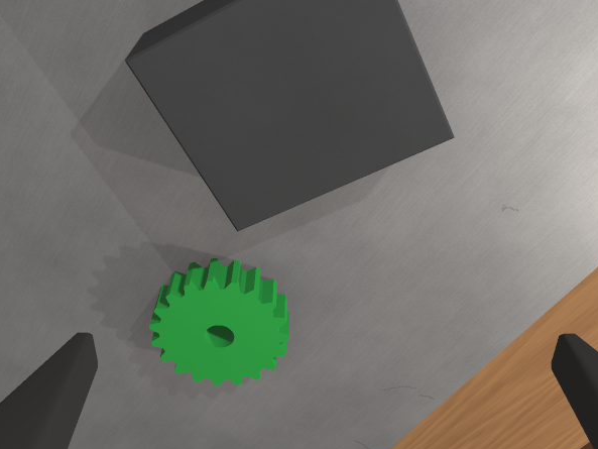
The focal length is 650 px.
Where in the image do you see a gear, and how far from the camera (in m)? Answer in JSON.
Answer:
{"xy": [223, 306], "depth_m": 0.266}

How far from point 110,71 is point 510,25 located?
0.140 meters

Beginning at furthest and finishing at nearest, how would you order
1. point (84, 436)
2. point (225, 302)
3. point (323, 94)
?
point (84, 436) → point (225, 302) → point (323, 94)

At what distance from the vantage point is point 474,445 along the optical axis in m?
0.338

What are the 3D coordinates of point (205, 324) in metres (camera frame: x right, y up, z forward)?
(-0.040, -0.042, 0.272)

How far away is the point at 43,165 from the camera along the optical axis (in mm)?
248

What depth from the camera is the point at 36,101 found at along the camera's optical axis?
0.768 ft

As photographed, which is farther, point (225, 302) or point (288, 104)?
point (225, 302)

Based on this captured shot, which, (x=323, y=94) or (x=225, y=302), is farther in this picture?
(x=225, y=302)

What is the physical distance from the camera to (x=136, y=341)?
0.298 m

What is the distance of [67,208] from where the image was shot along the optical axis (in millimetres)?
259

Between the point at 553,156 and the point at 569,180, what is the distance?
1.3 cm

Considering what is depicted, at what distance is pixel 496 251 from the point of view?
0.889ft

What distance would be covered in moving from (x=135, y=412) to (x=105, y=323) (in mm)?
59

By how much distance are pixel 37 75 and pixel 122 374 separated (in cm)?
15.0

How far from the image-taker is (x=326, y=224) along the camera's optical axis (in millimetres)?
263

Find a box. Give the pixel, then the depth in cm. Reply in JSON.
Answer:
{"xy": [290, 88], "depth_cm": 20.0}

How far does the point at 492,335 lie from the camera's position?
296mm

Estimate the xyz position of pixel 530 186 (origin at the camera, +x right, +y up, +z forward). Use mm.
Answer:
(90, 15, 254)
